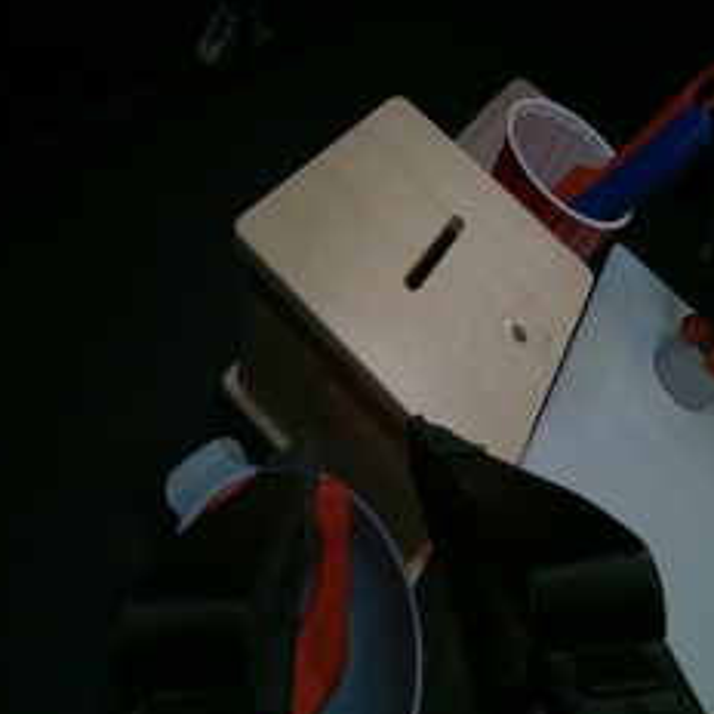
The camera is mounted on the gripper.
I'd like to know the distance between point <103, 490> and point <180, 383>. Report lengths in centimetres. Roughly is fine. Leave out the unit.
7
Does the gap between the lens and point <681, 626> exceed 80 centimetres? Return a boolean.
False
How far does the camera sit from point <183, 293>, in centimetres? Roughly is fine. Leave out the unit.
38
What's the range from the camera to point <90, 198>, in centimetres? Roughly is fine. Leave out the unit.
39
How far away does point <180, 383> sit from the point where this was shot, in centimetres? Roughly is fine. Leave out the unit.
34
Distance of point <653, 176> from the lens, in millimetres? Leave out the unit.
338
